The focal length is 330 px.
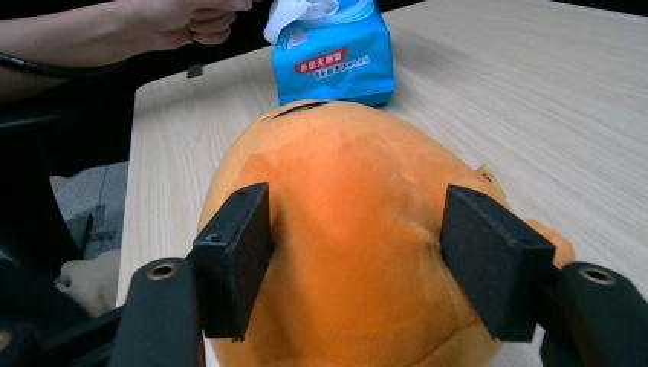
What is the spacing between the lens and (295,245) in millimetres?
93

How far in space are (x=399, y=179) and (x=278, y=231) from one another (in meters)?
0.039

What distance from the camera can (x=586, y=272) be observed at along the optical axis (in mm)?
64

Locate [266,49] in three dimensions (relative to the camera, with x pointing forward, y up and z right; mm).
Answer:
(500, 204, -85)

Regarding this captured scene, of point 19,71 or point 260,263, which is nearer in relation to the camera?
point 260,263

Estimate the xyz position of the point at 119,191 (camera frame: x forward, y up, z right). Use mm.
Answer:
(1408, -30, -867)

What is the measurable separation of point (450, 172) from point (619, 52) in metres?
0.362

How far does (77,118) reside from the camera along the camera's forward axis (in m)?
0.355

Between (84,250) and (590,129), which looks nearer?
(590,129)

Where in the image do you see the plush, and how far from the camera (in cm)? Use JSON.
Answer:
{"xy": [352, 230], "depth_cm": 8.9}

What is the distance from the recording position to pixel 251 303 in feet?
0.259

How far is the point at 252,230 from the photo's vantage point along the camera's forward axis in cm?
8.0

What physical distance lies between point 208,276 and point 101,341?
0.074ft

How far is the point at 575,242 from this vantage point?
0.598ft

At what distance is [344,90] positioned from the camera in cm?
30.2

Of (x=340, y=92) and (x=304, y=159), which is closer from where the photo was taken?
(x=304, y=159)

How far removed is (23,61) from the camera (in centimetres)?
32.0

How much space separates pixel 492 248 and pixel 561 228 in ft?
0.507
